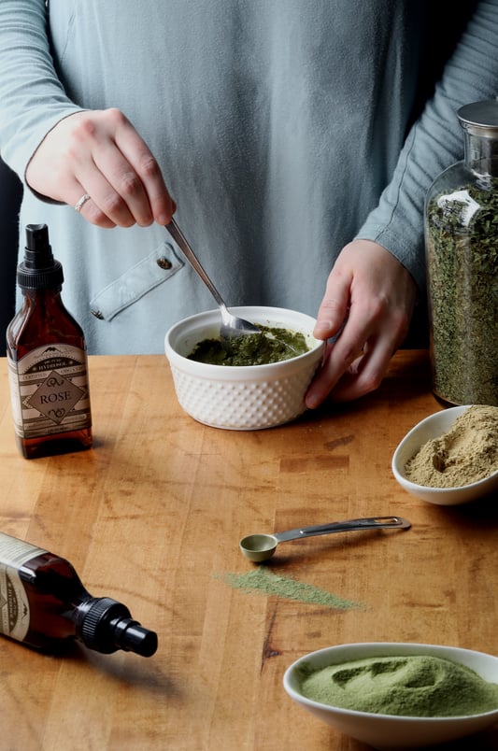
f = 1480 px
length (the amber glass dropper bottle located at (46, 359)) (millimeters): 153
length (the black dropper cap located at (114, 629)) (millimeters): 48
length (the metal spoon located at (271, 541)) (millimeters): 106
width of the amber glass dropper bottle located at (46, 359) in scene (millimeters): 51
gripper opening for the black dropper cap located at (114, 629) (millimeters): 29
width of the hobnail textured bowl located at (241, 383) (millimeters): 100
